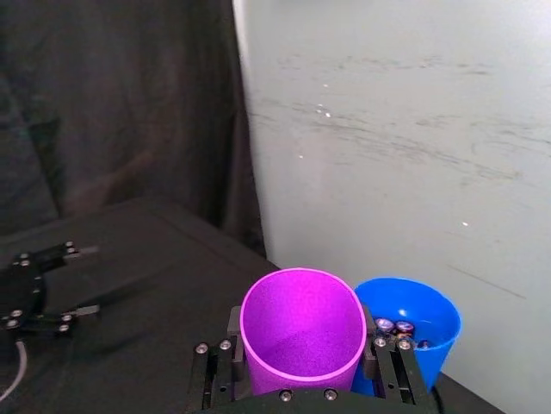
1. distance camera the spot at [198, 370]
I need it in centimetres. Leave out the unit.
13.1
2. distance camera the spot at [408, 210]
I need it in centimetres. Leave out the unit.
64.2
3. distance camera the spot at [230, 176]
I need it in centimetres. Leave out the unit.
93.8
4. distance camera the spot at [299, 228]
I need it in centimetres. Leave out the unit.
94.0
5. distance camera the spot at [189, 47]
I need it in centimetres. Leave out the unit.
79.8
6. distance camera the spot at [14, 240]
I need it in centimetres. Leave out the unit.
66.7
